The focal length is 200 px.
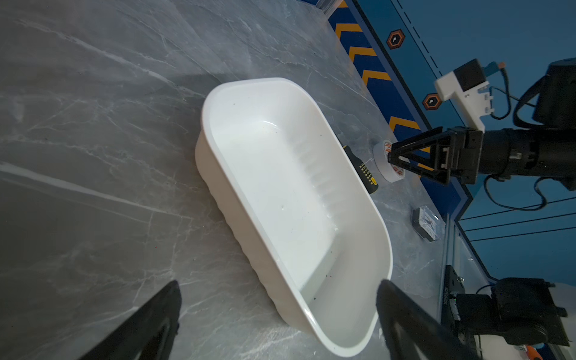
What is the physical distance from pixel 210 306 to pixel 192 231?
0.06m

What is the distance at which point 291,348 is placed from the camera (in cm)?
20.2

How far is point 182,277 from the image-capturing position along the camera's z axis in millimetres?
165

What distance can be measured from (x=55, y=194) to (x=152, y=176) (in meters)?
0.06

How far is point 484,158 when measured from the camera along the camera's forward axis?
0.28 metres

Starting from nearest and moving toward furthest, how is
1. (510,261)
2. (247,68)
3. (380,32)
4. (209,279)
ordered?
(209,279) < (247,68) < (380,32) < (510,261)

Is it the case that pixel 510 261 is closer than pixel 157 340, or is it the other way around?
pixel 157 340

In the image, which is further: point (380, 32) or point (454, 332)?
point (380, 32)

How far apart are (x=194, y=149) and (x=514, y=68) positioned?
0.73m

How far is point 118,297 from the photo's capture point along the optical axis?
0.453 ft

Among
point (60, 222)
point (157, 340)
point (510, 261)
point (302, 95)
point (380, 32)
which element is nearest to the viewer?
point (157, 340)

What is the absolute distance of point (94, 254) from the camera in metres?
0.14

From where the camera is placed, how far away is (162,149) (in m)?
0.19

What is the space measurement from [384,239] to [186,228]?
22.6 cm

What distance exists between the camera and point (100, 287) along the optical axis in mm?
134

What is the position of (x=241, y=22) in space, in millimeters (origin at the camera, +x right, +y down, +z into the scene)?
(-78, -247, 335)

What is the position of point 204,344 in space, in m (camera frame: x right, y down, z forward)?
(-0.066, 0.121, 0.160)

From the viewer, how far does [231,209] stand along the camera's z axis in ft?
0.57

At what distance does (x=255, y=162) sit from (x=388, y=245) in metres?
0.19

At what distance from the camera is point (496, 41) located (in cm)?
49.0

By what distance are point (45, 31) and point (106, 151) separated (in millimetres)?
109

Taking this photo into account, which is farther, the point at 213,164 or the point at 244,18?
the point at 244,18

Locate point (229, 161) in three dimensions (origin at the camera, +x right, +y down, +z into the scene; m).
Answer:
(-0.066, -0.020, 0.226)
